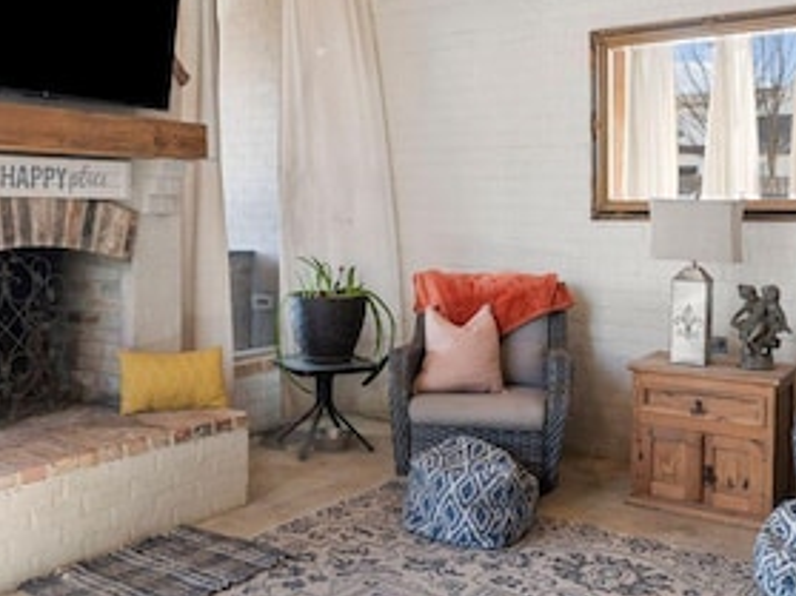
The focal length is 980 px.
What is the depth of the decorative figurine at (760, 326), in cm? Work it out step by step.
Edges: (747, 284), (769, 368)
Real size ≈ 34.9 cm
Apparent size = √((769 - 747)² + (368 - 284)²) = 87 px
Distance = focal length × real size / apparent size = 980 × 34.9 / 87 = 393.1 cm
